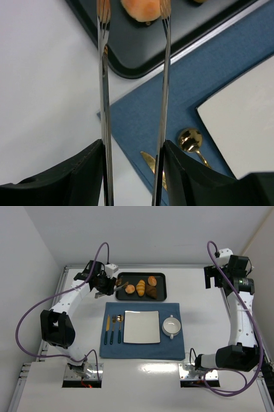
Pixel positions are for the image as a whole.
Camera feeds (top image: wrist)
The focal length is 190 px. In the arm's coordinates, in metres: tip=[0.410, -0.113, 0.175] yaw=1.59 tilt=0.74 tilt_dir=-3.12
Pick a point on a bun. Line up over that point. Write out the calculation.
Bun: at (140, 7)
Where the gripper would land: (137, 117)
Offset right in the image ≈ 0.008 m
Offset up in the image ≈ 0.149 m
Image right, in the arm's axes = (cos(yaw), sin(yaw)) = (cos(1.59), sin(1.59)) = (-0.019, 1.000)
Image up, in the arm's axes = (-sin(yaw), cos(yaw)) = (-1.000, -0.019)
Move = offset right * image right + offset up * image up = 0.008 * (-0.019, 1.000) + 0.149 * (-1.000, -0.019) = (-0.149, 0.005) m
New position = tip + move = (0.410, -0.113) + (-0.149, 0.005) = (0.261, -0.108) m
Length of the move = sqrt((-0.149)^2 + 0.005^2) = 0.149 m
Lined up to begin with (within 0.02 m)? 0.149 >= 0.02, so no
